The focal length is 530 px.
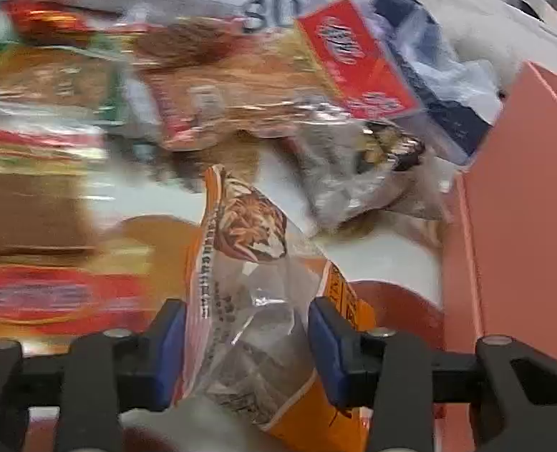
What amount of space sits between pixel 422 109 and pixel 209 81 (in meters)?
0.134

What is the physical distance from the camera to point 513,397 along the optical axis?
0.237 ft

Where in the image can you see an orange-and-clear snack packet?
(244, 271)

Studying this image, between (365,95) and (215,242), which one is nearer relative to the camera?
(215,242)

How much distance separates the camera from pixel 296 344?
0.128 metres

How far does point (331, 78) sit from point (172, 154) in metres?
0.120

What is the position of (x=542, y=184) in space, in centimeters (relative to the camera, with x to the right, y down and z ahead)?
(11.3, -1.6, 20.7)

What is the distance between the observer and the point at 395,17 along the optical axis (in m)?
0.352

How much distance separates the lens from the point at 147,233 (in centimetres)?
23.4

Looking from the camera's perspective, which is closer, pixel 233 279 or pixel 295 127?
pixel 233 279

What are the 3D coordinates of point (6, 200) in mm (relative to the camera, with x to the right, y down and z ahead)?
(-119, -10, 212)

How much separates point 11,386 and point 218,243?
0.226 ft

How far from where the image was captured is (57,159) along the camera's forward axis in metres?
0.243

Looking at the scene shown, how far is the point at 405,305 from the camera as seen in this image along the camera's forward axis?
0.854ft

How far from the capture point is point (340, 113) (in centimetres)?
30.8

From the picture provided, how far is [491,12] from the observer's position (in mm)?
717

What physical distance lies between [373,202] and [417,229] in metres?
0.055

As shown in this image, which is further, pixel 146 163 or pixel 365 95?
pixel 365 95
